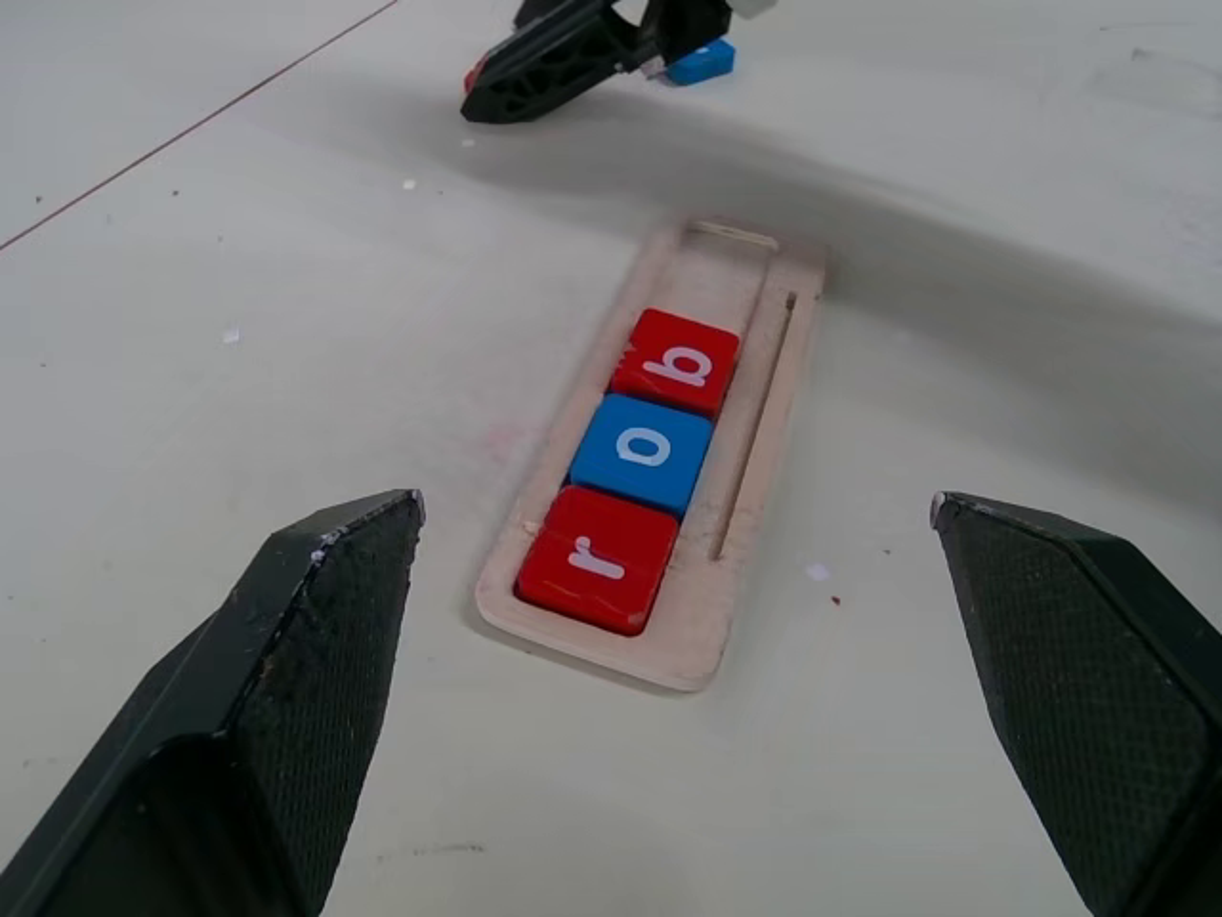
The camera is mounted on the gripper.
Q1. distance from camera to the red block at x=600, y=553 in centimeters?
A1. ~17.9 cm.

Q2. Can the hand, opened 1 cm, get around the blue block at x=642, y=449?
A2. No.

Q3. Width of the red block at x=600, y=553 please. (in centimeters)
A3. ~3.0 cm.

